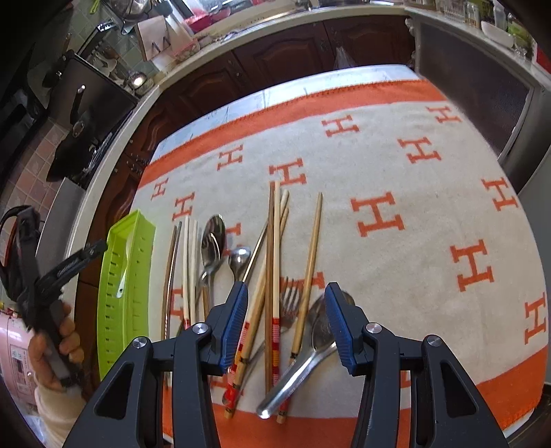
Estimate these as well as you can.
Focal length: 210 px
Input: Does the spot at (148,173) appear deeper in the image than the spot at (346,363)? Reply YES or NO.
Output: YES
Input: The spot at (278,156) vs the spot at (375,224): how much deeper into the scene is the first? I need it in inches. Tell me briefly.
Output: Approximately 3 inches.
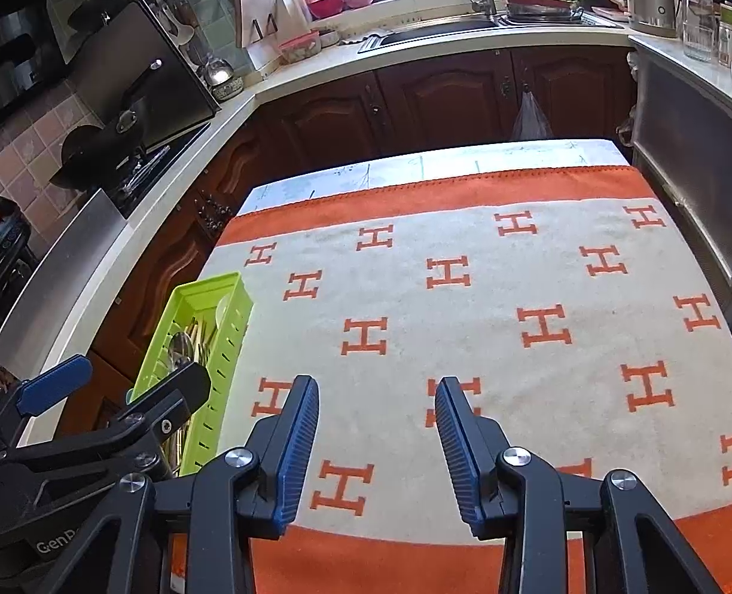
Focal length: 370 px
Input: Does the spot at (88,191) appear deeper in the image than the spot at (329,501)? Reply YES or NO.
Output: YES
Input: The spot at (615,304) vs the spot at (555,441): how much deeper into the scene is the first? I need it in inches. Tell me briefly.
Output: Approximately 2 inches.
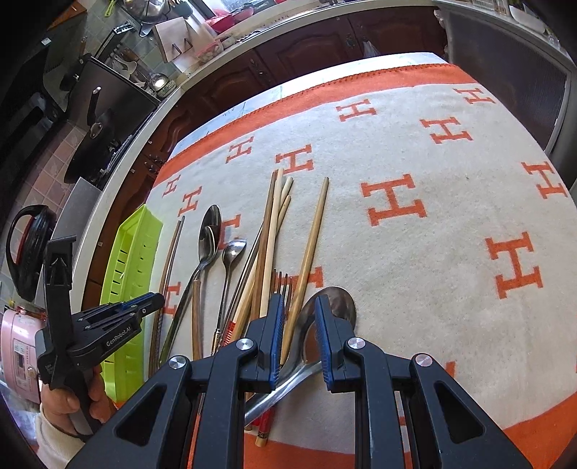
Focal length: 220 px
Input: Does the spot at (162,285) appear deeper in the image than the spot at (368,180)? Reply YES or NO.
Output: YES
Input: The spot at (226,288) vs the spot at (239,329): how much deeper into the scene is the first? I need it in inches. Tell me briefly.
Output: Approximately 1 inch.
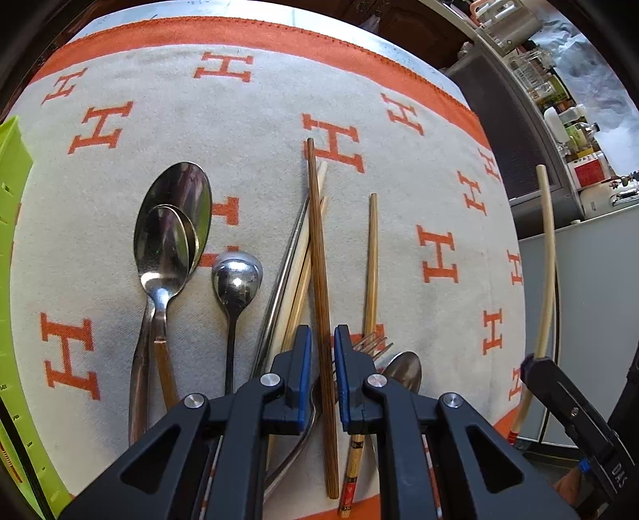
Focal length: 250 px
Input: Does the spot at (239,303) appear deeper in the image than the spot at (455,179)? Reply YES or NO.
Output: NO
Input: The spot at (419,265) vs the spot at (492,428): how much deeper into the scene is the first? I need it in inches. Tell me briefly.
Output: Approximately 5 inches.
